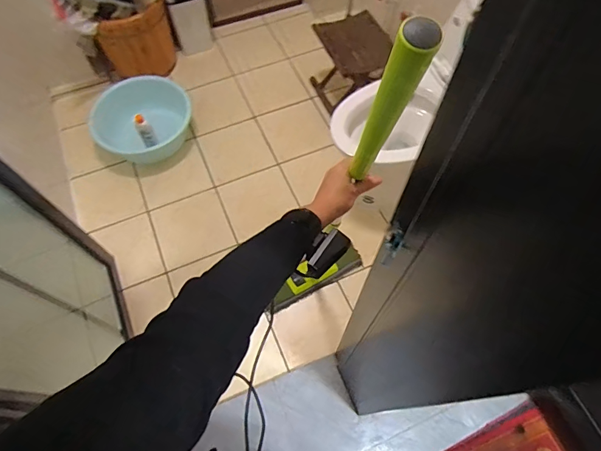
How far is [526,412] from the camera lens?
4.230 feet

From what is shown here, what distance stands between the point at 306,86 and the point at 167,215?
35.76 inches

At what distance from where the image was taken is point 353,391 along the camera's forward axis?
133.9 cm

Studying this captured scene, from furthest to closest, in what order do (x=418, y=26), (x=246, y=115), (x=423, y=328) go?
(x=246, y=115) → (x=423, y=328) → (x=418, y=26)

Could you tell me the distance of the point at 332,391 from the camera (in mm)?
1355

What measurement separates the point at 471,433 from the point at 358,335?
455 millimetres

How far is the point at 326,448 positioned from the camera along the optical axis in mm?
1261

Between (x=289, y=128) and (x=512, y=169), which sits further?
(x=289, y=128)

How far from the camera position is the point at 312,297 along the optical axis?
154.6 centimetres

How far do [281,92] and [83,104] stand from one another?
942 millimetres

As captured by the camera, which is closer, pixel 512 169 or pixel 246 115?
pixel 512 169

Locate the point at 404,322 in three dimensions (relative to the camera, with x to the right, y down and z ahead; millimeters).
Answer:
(352, 330, 1362)

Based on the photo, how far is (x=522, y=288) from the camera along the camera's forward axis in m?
1.185

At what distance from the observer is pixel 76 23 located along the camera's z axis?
1.548 m

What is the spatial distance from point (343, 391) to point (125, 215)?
42.17 inches

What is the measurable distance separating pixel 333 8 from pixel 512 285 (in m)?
1.642

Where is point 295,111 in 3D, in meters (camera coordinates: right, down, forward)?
(-0.024, -0.539, 1.900)

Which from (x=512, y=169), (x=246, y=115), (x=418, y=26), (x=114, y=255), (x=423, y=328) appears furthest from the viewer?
(x=246, y=115)

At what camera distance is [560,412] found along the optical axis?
1.257 meters

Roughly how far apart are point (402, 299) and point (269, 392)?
54.9 centimetres

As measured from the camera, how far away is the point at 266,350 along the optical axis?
1.428 meters

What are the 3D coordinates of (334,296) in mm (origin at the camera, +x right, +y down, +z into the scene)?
(132, 278, 1564)

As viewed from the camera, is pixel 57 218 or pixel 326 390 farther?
pixel 57 218
